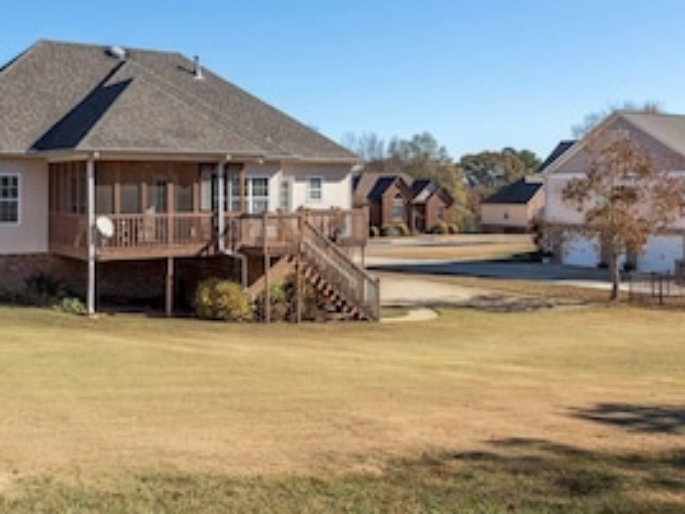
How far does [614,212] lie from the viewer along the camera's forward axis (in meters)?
32.1

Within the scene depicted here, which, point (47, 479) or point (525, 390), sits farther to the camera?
point (525, 390)

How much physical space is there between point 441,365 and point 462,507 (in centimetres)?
879

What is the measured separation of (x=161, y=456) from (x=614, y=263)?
27897mm

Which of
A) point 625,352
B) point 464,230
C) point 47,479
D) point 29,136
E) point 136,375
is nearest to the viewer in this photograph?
point 47,479

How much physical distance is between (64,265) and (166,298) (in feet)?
10.0

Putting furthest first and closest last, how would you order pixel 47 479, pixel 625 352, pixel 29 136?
1. pixel 29 136
2. pixel 625 352
3. pixel 47 479

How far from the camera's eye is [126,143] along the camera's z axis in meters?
21.3

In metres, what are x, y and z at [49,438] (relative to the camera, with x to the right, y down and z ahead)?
(-2.79, 1.73, 8.08)

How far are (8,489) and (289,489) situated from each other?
2121mm

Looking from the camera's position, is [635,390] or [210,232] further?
[210,232]

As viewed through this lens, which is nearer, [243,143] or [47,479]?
[47,479]

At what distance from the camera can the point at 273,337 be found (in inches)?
762

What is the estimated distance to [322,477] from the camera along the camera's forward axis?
23.6 ft

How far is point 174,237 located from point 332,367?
31.0 ft

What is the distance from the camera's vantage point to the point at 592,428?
9604 millimetres

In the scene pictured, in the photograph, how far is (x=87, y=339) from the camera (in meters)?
16.1

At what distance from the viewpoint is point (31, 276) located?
22.9m

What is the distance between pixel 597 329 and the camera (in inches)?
953

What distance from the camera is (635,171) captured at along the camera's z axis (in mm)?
32606

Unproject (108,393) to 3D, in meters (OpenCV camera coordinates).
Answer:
(-2.95, 1.70, 10.69)

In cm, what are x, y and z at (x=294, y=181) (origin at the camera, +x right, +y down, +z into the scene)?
(-162, -245, 2785)

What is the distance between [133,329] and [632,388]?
34.3ft
